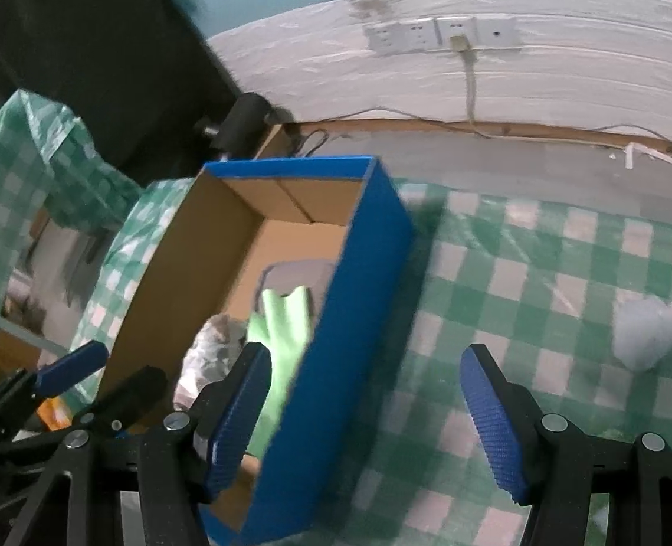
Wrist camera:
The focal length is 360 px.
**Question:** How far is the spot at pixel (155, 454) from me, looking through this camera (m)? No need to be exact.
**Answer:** 0.07 m, roughly.

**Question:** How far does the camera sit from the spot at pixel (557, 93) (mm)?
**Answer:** 645 mm.

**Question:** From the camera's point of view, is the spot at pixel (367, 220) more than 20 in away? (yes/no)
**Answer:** no

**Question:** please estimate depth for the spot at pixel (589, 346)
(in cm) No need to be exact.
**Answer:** That's 25 cm.

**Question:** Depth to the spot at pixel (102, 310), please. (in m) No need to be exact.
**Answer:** 0.54 m from the camera.

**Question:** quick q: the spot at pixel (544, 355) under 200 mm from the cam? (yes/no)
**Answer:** no

